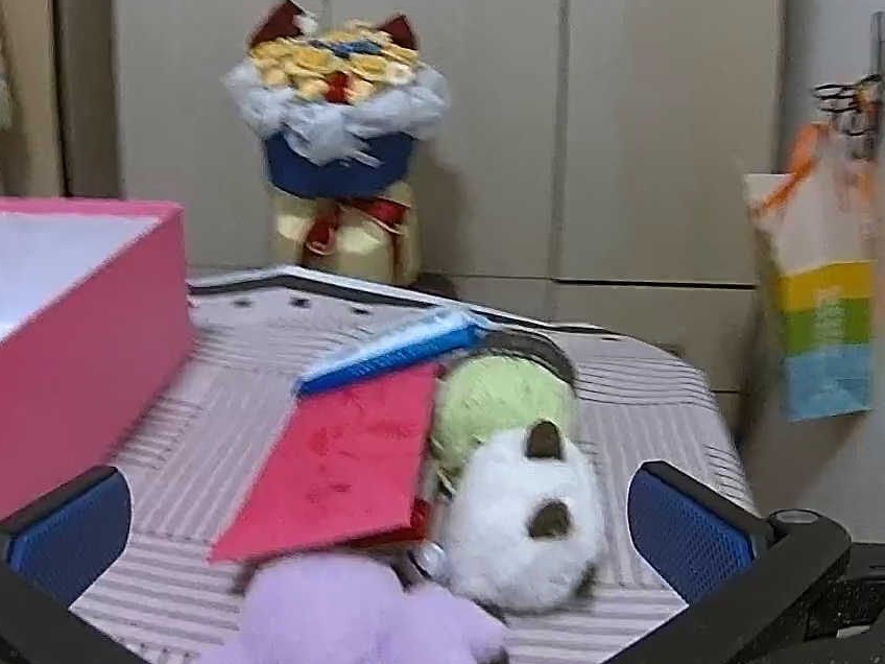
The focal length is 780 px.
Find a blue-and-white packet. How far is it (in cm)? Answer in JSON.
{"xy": [386, 352], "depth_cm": 47.2}
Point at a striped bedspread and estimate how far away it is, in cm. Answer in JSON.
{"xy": [219, 441], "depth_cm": 46.0}
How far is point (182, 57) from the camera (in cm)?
116.3
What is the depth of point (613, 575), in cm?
34.3
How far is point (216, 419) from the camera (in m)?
0.485
